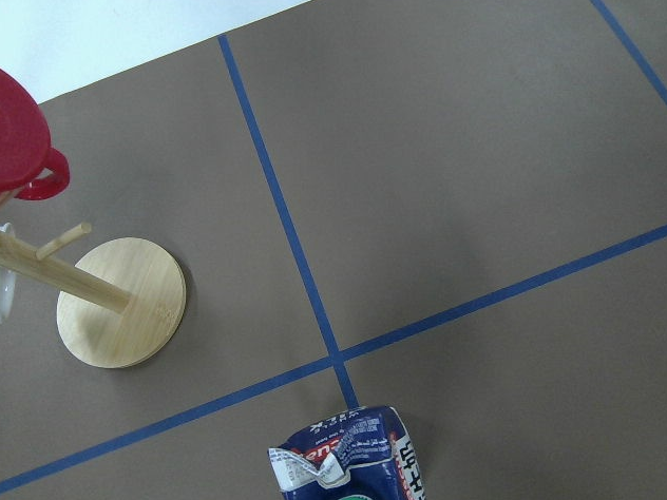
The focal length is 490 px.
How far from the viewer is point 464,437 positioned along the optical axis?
1.349 feet

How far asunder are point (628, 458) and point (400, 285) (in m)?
0.231

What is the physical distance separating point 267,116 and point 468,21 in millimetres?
246

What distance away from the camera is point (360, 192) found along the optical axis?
0.494 meters

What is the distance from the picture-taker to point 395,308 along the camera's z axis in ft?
1.484

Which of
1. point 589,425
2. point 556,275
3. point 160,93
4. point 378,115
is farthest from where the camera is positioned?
point 160,93

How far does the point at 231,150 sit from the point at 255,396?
0.840 feet

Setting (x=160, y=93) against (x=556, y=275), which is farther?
(x=160, y=93)

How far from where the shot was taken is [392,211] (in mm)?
483

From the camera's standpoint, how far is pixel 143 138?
54.4 centimetres

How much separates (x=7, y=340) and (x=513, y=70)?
0.585m

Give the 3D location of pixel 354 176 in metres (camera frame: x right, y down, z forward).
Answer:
(0.021, -0.075, 0.500)

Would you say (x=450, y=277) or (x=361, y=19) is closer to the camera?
(x=450, y=277)

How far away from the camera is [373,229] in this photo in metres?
0.480

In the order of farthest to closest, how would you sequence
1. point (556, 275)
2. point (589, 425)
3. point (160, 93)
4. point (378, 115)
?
1. point (160, 93)
2. point (378, 115)
3. point (556, 275)
4. point (589, 425)

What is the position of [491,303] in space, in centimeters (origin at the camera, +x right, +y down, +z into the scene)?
(14.3, 4.8, 44.4)

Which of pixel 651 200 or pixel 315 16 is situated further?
pixel 315 16

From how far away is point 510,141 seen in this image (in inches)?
19.37

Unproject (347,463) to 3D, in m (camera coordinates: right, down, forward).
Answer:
(0.007, 0.106, 0.242)

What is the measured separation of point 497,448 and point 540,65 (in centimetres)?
38.4

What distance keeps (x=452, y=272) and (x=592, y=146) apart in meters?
0.191

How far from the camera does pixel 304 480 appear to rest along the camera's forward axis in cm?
23.5

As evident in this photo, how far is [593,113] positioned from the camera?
1.613 feet
